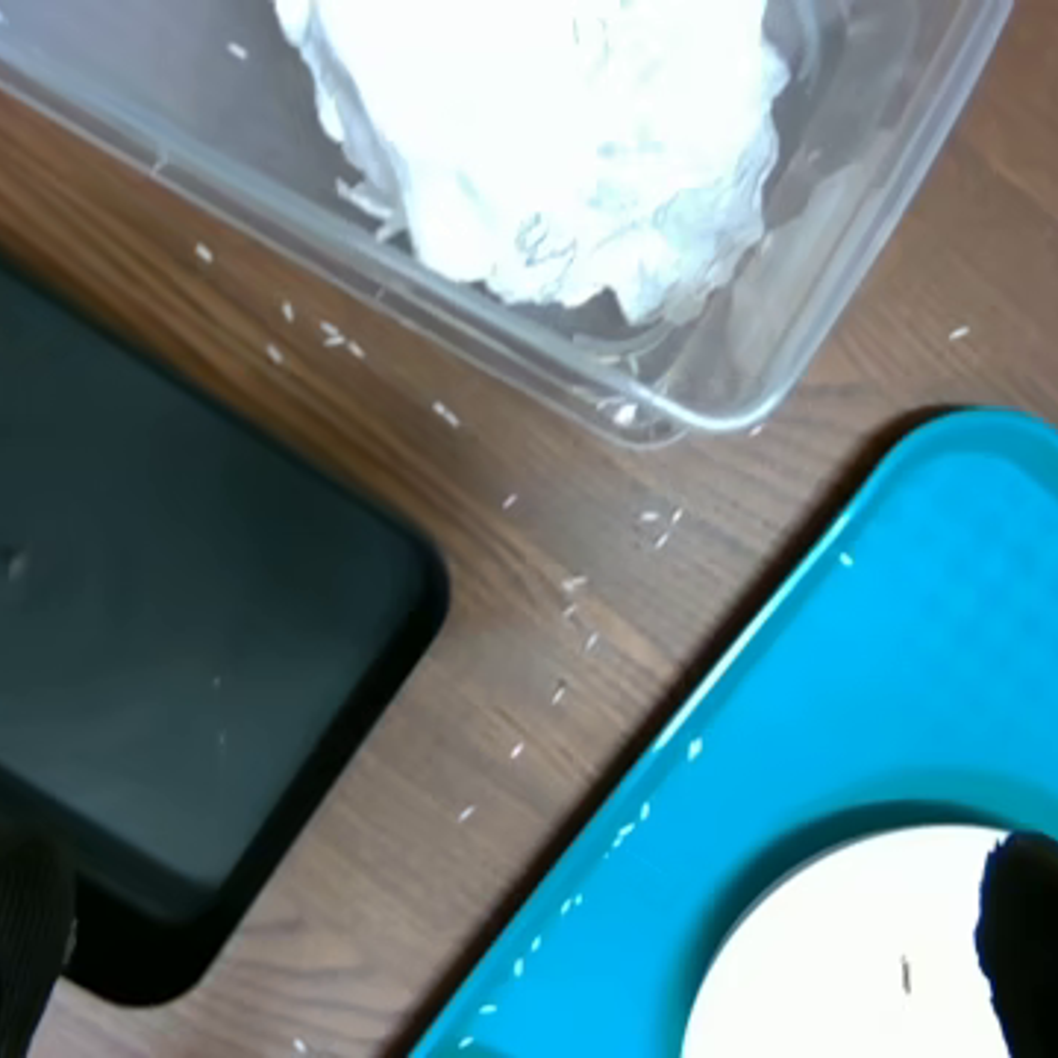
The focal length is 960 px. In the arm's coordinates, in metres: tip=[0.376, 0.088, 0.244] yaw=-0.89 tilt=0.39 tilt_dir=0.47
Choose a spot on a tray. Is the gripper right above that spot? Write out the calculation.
Tray: at (1006, 665)
Going straight down, the gripper lands at: (464, 574)
Gap right in the image ≈ 0.203 m
Gap up in the image ≈ -0.033 m
Image right, in the arm's axes = (cos(yaw), sin(yaw)) = (cos(-0.89), sin(-0.89)) = (0.629, -0.777)
Image up, in the arm's axes = (-sin(yaw), cos(yaw)) = (0.777, 0.629)
Move = gap right × image right + gap up × image up = 0.203 × (0.629, -0.777) + (-0.033) × (0.777, 0.629) = (0.102, -0.178) m
Target = tip + move = (0.376, 0.088) + (0.102, -0.178) = (0.478, -0.090) m
Distance to move = √(0.102² + (-0.178)²) = 0.205 m
Lined up (within 0.02 m)? 0.205 ≥ 0.02, so no
